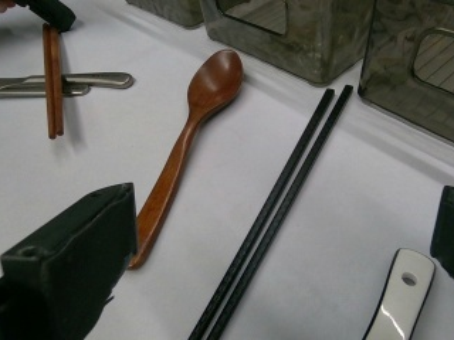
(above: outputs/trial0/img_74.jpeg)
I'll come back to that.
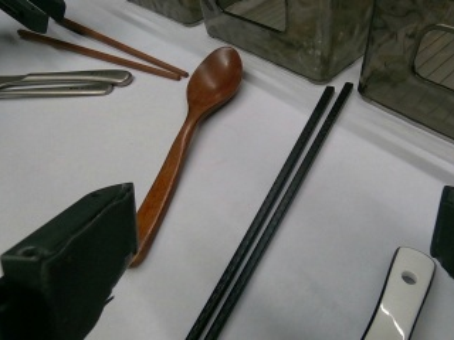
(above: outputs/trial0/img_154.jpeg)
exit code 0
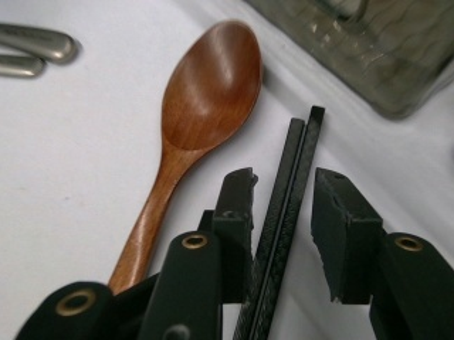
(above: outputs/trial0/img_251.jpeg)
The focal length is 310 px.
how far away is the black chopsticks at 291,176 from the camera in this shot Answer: 0.114 m
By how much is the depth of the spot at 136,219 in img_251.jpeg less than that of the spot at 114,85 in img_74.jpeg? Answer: 0.161 m
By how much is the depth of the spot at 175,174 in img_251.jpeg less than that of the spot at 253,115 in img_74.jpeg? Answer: 0.102 m
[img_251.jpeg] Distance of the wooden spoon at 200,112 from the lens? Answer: 0.130 m
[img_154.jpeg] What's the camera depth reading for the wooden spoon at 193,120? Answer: 0.213 m
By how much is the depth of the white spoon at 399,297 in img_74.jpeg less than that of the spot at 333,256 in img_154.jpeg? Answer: 0.025 m
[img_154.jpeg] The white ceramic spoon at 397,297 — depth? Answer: 0.120 m
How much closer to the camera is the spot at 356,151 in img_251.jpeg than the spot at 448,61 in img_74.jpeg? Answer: 0.085 m
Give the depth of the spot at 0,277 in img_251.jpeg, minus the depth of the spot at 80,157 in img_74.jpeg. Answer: -0.102 m
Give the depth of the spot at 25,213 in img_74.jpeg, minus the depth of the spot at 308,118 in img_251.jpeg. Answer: 0.072 m
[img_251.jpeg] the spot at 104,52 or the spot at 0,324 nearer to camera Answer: the spot at 0,324
